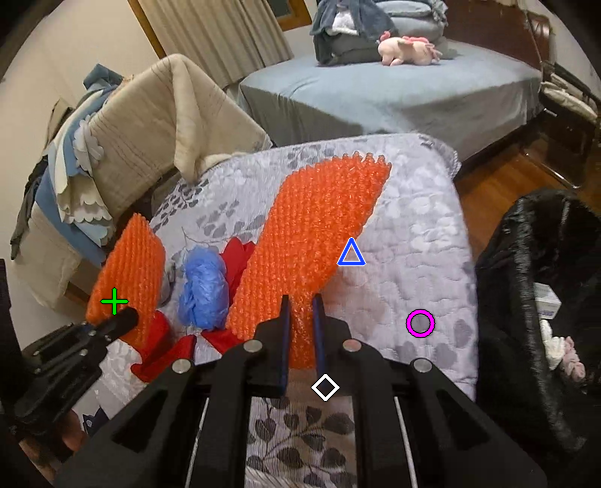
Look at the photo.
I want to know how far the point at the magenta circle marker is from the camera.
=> 17.3 cm
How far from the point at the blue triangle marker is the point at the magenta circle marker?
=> 10.5 cm
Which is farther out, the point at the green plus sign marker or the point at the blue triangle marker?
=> the point at the blue triangle marker
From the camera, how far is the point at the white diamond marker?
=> 6.2 cm
